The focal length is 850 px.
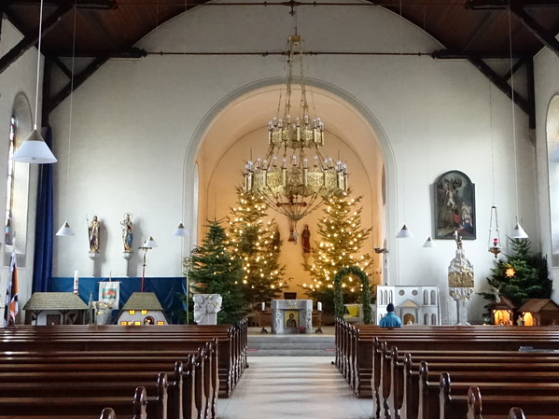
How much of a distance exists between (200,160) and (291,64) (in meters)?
4.93

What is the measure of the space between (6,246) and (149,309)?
2919 mm

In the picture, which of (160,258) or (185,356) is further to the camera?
(160,258)

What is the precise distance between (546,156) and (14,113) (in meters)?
10.5

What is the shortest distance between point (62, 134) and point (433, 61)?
26.8 ft

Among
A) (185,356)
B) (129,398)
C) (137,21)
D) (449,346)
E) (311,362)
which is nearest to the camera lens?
(129,398)

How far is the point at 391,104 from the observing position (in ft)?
59.8

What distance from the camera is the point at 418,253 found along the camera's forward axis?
58.8ft

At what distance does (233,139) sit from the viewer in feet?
79.1

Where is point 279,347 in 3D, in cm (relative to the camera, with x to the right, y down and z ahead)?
(1, 272, 1703)

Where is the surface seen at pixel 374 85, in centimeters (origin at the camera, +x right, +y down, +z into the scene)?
(208, -271, 1824)

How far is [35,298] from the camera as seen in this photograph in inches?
642

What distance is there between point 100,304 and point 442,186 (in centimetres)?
746

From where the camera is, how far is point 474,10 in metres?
15.3

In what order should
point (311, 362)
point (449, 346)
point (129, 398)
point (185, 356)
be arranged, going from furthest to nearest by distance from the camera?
point (311, 362)
point (449, 346)
point (185, 356)
point (129, 398)

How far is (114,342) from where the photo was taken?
9.33 metres

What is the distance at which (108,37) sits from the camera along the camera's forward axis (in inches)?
686

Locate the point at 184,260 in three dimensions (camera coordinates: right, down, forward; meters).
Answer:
(-1.98, 1.06, 17.84)

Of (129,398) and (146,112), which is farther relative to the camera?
(146,112)

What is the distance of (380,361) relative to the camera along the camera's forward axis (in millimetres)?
8453

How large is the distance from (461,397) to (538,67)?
13.9 m

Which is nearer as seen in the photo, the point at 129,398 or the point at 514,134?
the point at 129,398

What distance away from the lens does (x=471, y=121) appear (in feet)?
59.4
